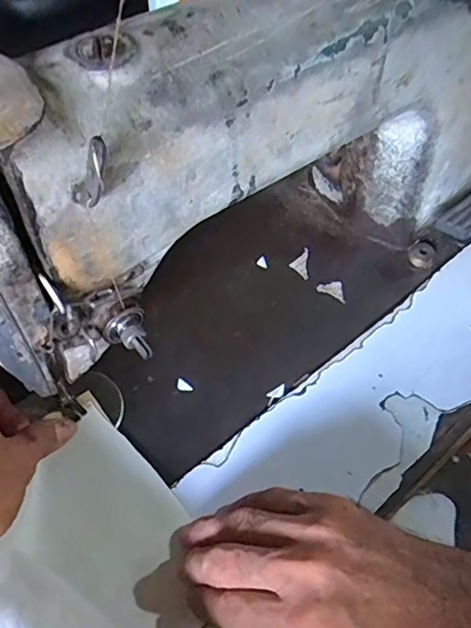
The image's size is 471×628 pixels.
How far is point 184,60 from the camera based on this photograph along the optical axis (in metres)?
0.21

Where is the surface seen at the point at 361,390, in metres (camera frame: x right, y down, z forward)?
(0.091, 0.057, 0.386)

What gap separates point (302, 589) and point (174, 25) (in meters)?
0.25

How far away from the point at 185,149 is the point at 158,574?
9.45 inches

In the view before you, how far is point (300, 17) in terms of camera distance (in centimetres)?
23.9

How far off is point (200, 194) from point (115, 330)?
0.254ft

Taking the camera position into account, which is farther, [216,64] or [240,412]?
[240,412]

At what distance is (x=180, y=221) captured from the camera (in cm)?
24.8

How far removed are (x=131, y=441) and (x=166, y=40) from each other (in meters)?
0.25

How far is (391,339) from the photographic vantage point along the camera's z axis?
40.8 centimetres

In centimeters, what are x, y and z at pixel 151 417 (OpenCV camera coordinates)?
(-5.9, 7.4, 37.2)

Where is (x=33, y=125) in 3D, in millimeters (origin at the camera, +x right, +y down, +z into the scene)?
(-65, -60, 173)

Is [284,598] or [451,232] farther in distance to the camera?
[451,232]

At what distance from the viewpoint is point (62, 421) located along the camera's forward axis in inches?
13.84

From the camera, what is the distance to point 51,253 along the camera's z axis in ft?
0.68

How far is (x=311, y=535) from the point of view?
26.3 centimetres

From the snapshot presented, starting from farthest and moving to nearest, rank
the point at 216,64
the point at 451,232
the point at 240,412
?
1. the point at 451,232
2. the point at 240,412
3. the point at 216,64

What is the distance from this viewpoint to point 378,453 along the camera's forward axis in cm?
36.0

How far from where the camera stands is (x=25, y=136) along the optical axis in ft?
0.56

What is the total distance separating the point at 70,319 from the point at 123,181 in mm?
69

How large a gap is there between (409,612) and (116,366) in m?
0.24

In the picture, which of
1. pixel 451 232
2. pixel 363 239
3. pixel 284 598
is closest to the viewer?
pixel 284 598
